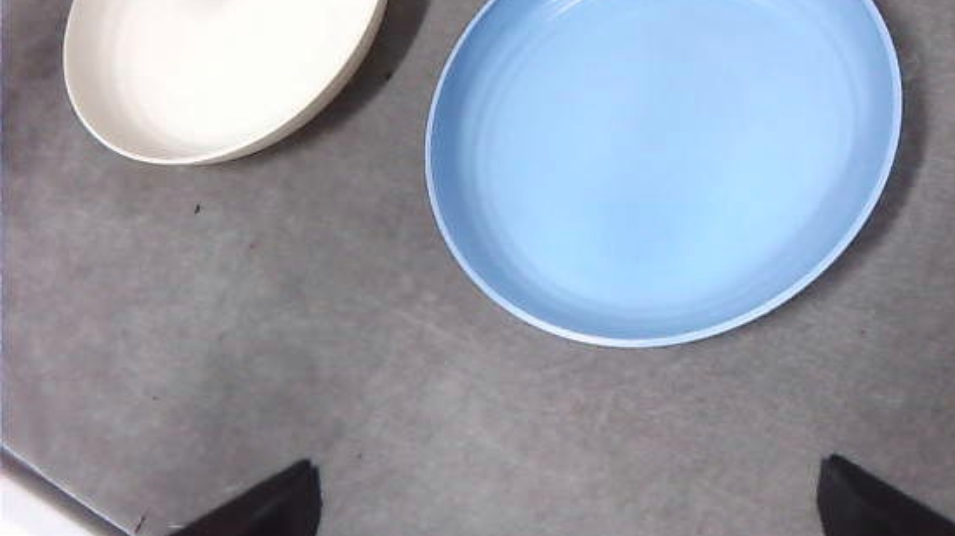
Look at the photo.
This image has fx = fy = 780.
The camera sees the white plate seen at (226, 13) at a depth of 437mm.
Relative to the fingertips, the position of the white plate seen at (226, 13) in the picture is higher.
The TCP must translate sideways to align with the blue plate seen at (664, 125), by 42mm to the right.
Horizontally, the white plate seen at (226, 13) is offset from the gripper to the left.
